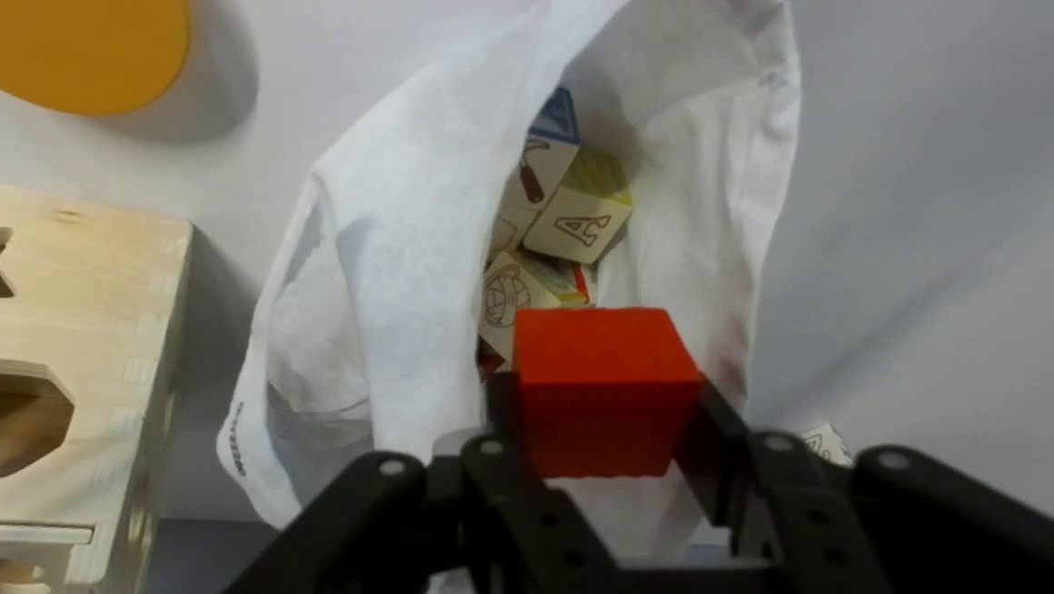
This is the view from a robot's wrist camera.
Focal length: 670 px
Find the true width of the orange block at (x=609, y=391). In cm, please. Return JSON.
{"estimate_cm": 4.1}

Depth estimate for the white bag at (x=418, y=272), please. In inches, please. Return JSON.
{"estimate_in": 6.5}

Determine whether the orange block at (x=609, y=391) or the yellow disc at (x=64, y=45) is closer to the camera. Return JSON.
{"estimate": "orange block"}

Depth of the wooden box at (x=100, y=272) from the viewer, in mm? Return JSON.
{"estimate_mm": 236}

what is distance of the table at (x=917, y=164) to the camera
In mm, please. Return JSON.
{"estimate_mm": 268}

